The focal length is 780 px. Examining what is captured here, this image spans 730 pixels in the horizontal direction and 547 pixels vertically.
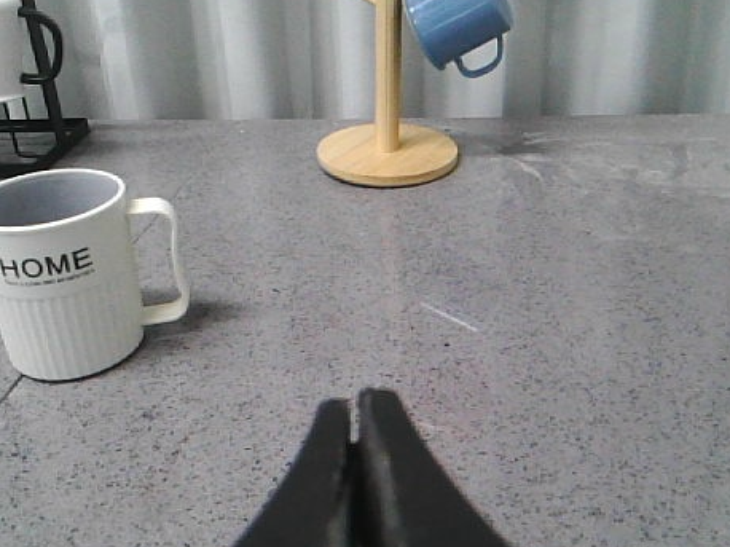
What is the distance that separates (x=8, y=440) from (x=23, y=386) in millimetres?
44

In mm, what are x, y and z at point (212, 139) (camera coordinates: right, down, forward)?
(-152, -133, 774)

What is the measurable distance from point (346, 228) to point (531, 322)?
17.5 centimetres

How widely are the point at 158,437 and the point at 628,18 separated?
62.2 cm

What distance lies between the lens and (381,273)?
20.67 inches

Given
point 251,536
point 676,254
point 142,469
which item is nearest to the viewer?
point 251,536

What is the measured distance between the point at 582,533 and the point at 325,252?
0.919 feet

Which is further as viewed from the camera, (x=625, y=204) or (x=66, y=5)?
(x=66, y=5)

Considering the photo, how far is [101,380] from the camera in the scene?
43.3 cm

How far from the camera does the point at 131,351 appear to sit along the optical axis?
45.3cm

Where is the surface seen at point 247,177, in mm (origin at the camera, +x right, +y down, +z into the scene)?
(-103, -84, 685)

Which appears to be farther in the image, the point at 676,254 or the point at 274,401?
the point at 676,254

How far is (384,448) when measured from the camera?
0.10 m

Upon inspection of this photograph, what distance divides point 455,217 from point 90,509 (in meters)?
0.34

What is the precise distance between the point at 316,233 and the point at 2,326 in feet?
0.76

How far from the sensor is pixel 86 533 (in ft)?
1.11

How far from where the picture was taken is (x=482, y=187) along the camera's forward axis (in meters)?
0.64

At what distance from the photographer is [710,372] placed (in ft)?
1.37

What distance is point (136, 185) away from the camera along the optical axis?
67.7 centimetres

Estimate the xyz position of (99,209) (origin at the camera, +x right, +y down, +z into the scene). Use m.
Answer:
(-0.137, -0.033, 0.402)

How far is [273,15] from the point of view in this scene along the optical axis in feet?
2.63

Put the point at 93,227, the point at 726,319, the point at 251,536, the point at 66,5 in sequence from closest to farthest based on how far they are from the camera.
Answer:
the point at 251,536
the point at 93,227
the point at 726,319
the point at 66,5

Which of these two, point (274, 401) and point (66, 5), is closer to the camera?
point (274, 401)
